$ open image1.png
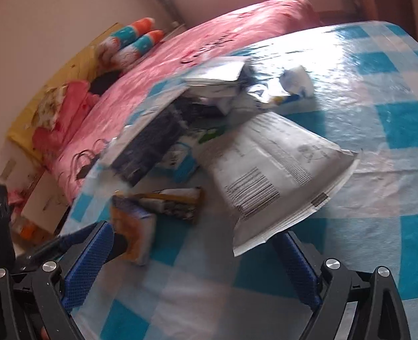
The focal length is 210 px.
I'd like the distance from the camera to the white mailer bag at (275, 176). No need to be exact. 12 centimeters
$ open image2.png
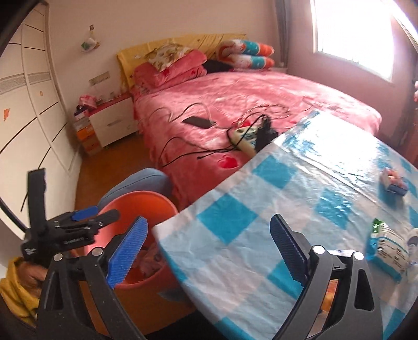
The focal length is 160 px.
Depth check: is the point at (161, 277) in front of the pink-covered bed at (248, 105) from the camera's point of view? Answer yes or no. yes
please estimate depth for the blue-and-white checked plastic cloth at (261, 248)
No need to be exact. 16 centimeters
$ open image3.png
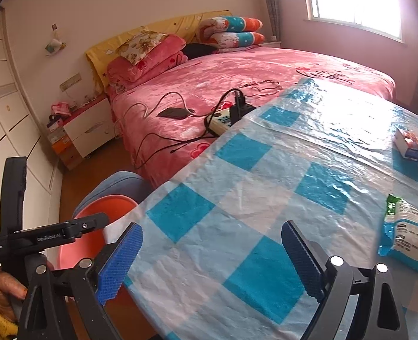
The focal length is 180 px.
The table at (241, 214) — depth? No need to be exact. 17 centimeters
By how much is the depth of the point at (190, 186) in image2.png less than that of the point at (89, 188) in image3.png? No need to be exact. 77 centimeters
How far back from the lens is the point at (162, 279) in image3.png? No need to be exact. 13 centimeters
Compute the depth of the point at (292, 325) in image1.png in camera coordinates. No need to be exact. 9 centimeters
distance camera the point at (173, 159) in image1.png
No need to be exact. 21 centimeters
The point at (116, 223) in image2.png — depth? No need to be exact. 33 centimeters
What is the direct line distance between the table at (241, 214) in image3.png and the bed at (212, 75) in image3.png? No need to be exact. 98 centimeters
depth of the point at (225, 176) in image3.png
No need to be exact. 21 centimeters
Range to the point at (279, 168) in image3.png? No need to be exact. 20 centimeters
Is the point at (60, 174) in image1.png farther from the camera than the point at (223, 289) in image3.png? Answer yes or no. yes
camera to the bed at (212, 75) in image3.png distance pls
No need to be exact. 95 centimeters
